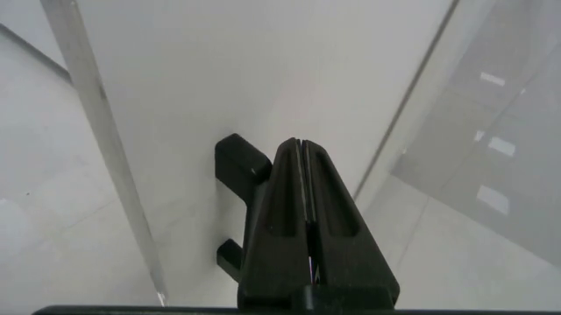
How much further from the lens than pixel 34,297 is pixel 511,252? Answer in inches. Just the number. 13.0
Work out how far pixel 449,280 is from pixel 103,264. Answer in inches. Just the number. 39.3
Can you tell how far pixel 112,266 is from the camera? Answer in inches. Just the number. 29.6
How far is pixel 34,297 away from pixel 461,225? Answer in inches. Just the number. 51.7
